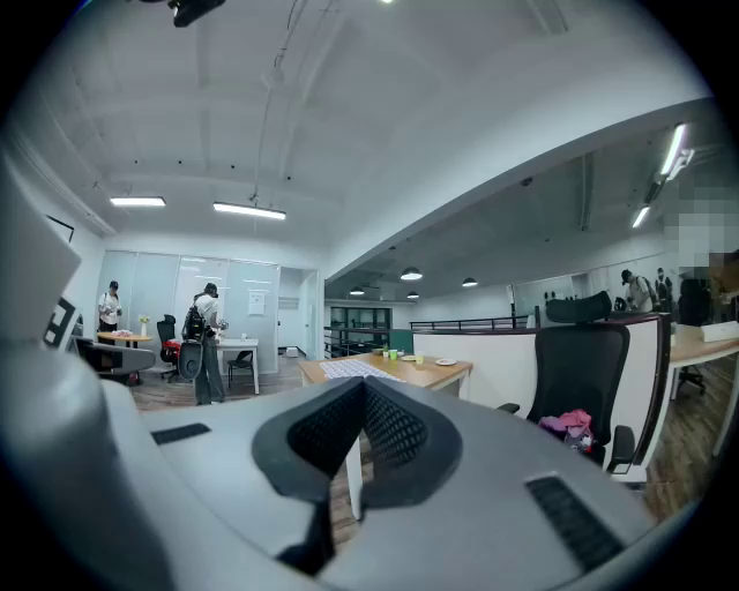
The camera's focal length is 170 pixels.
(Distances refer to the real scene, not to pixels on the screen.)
The distance of pixel 276,381 from pixel 415,399 is about three hundred fifty-five centimetres.
The camera is separated from pixel 318,304 by three hundred ninety-four centimetres.
Pixel 248,391 sits two hundred thirteen centimetres from the camera.
From where the picture was taken, pixel 296,357 is about four hundred seventy-seven centimetres away.
Between pixel 217,202 and pixel 348,188, the one closer to the camera is pixel 217,202.
As the crow flies, pixel 296,357 to pixel 217,202 is four hundred thirty-three centimetres.
